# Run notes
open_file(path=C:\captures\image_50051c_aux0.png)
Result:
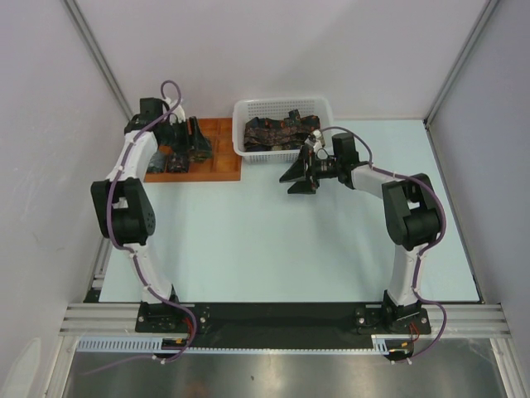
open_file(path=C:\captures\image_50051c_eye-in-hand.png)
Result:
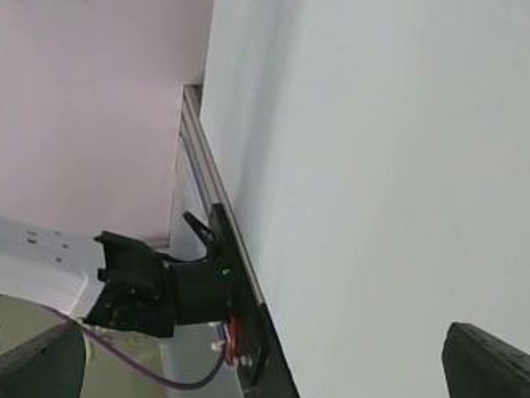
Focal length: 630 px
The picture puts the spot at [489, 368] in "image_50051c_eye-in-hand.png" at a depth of 0.119 meters.
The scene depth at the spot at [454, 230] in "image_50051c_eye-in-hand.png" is 0.288 meters.
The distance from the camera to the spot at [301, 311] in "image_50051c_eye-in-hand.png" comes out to 0.473 meters.
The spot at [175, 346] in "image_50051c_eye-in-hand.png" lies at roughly 0.992 meters from the camera.
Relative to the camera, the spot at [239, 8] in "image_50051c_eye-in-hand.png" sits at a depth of 0.600 meters.
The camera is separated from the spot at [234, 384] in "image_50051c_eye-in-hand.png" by 0.656 meters.
